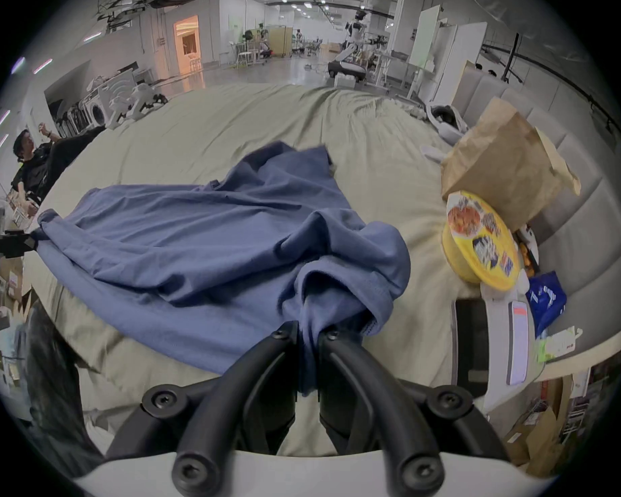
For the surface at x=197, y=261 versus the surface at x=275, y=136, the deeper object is the surface at x=275, y=136.
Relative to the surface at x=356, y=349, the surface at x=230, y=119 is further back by 35.2 cm.
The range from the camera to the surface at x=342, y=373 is 6.6 cm.
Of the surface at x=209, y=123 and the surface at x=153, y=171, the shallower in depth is the surface at x=153, y=171.
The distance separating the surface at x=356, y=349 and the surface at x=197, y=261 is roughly 20.1 cm.
